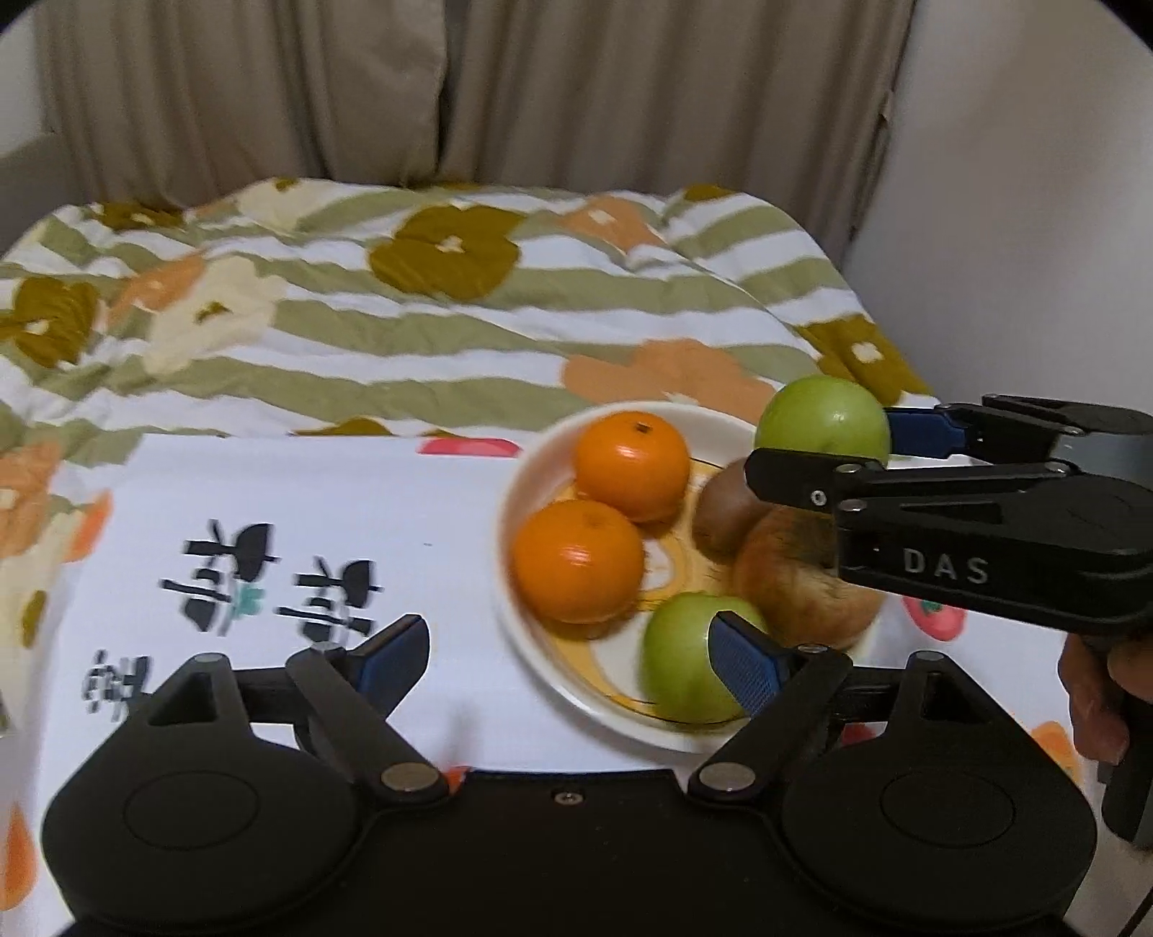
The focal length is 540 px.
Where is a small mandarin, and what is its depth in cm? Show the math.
Position in the image: (634, 463)
Edges: (582, 435), (685, 489)
Span in the image = √((685 − 582)² + (489 − 435)²) = 116 px
Actual span ≈ 5.8 cm
Depth = focal length × actual span ÷ span in the image = 540 × 5.8 ÷ 116 = 27.0 cm
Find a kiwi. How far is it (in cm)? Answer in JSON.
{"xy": [726, 512], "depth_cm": 26.1}
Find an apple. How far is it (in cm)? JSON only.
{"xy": [678, 678], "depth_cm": 19.5}
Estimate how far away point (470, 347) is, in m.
0.66
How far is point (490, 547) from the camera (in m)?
0.23
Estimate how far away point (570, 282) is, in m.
0.72
